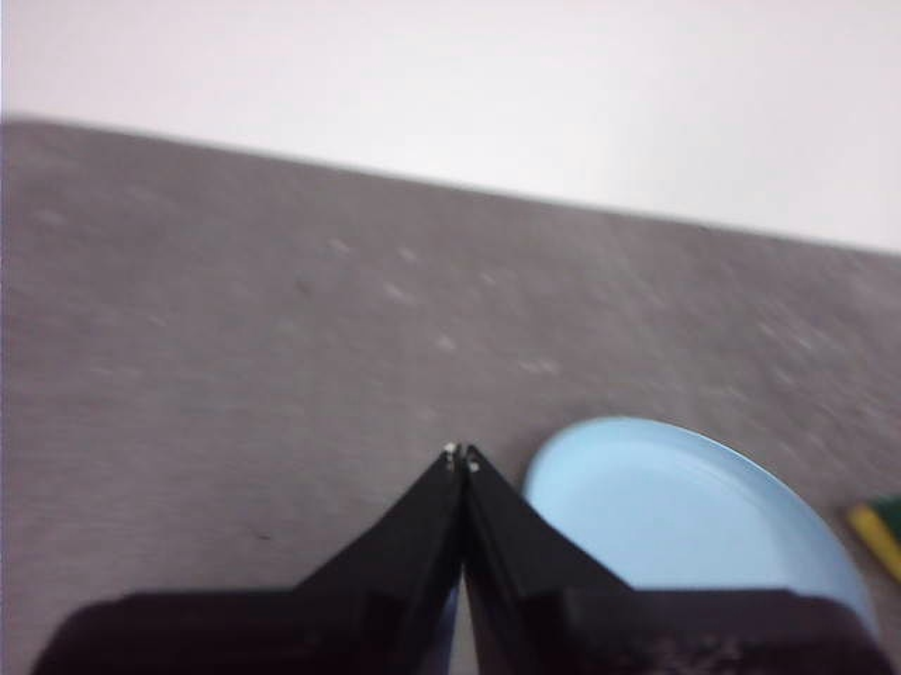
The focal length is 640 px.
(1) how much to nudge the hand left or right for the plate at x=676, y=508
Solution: 141 mm right.
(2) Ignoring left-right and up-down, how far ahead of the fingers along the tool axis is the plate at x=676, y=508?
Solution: About 239 mm, forward only.
